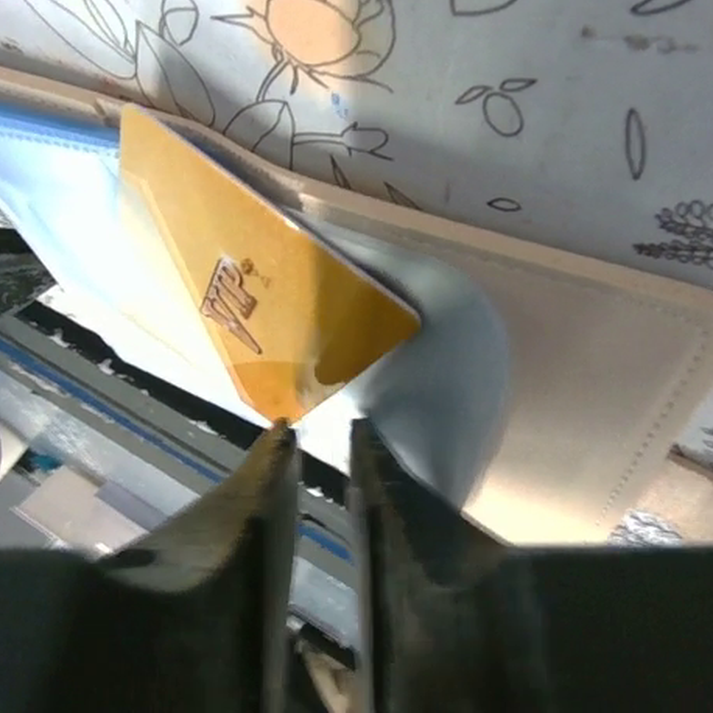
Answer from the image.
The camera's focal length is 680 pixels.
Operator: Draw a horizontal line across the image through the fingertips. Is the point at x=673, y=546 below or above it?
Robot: The point at x=673, y=546 appears below the fingertips in the image.
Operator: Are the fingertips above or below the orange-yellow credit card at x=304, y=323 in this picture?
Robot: The fingertips appear below the orange-yellow credit card at x=304, y=323 in the picture.
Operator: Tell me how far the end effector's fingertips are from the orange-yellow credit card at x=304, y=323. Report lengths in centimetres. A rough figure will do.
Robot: It's 4 cm.
